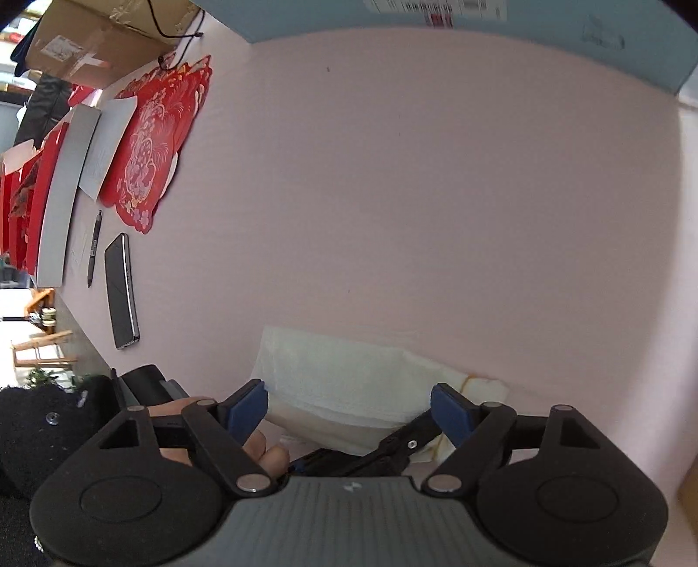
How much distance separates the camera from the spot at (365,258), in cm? 25.5 cm
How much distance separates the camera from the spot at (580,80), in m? 0.165 m
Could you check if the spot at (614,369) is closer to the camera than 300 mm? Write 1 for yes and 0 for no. 1
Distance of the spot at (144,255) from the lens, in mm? 387 mm
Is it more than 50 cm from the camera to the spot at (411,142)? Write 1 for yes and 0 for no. 0
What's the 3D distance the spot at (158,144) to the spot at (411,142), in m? 0.365 m
